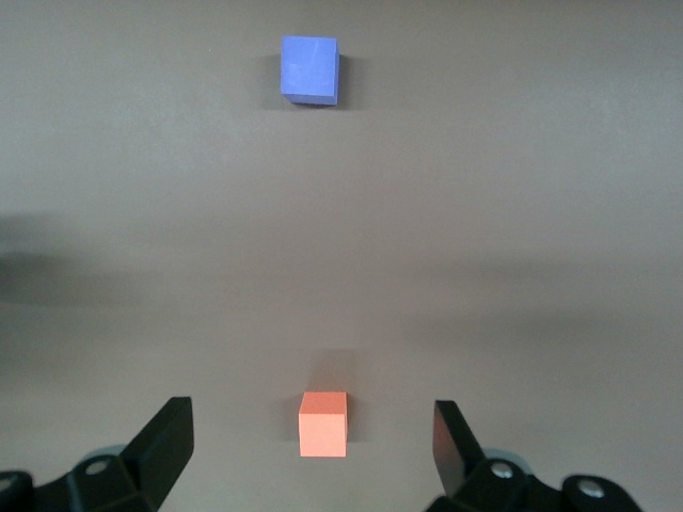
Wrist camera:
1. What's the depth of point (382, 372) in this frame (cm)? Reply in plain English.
Looking through the camera, point (382, 372) is about 58.2 centimetres away.
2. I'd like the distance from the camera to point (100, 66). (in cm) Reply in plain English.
Point (100, 66) lies at roughly 50.8 centimetres from the camera.
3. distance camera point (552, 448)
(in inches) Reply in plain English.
The distance between the lens and point (552, 448) is 23.6 inches.
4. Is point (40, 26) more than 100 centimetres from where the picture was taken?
no
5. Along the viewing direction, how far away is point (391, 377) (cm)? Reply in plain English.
From the lens, point (391, 377) is about 58.3 centimetres away.
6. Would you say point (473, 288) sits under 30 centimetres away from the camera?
no
